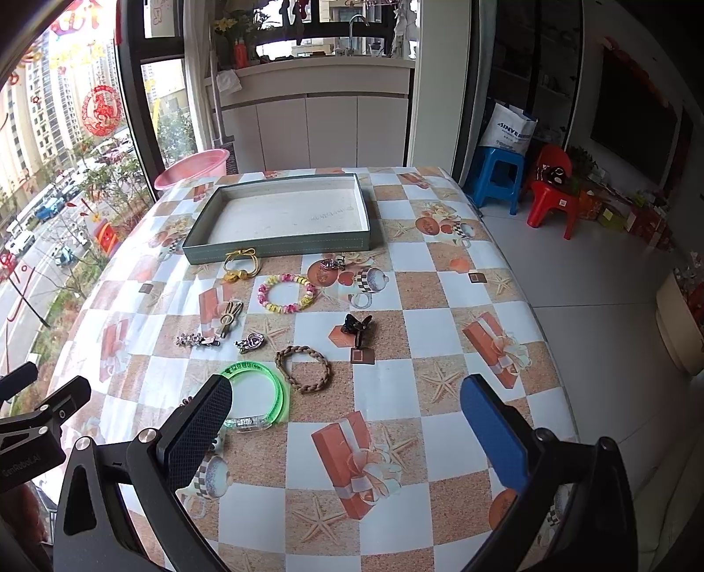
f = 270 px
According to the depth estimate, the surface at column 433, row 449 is 21.3 cm from the camera.
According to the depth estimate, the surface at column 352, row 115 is 125.7 cm from the camera.
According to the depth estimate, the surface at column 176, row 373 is 26.0 cm from the camera.
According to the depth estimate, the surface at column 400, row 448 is 21.6 cm from the camera.
